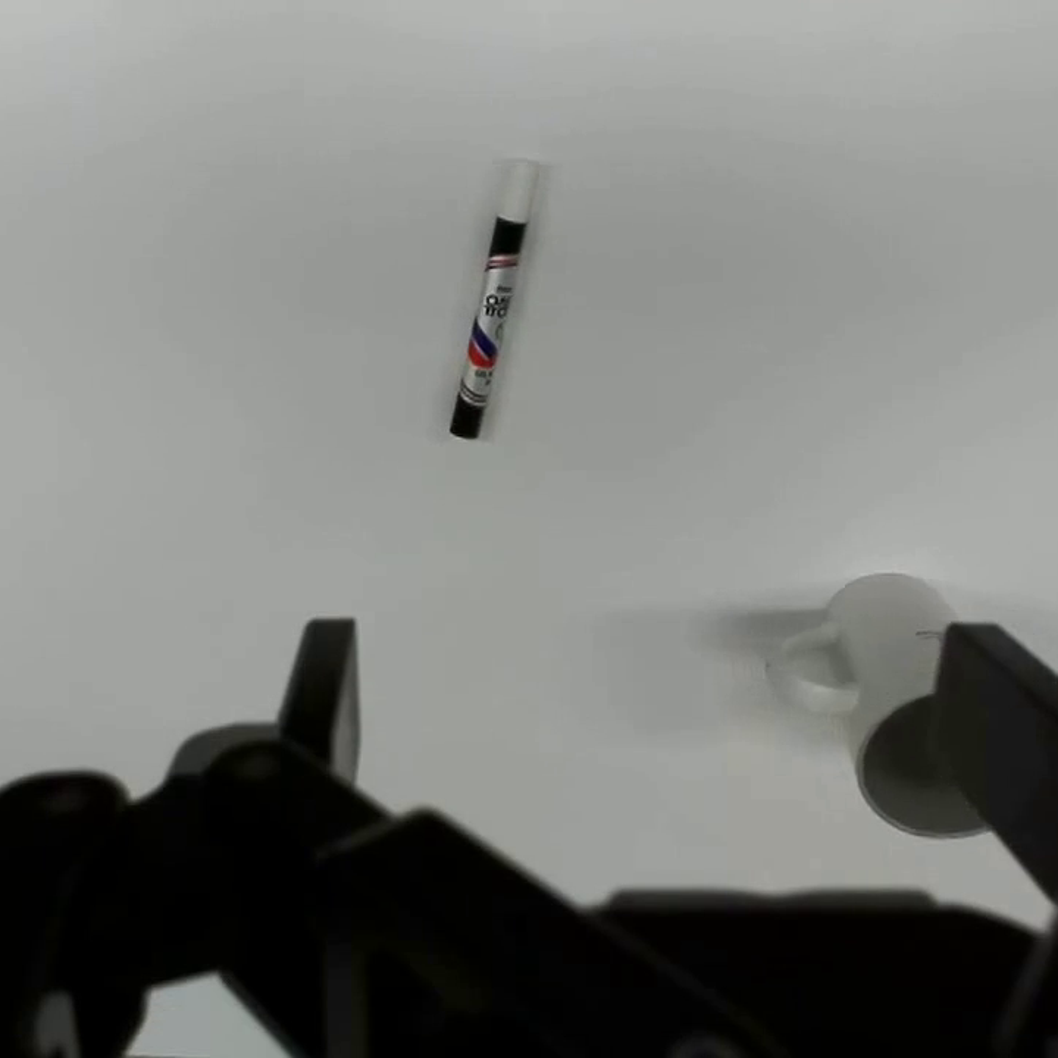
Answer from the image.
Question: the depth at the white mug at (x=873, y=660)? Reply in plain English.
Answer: Roughly 523 mm.

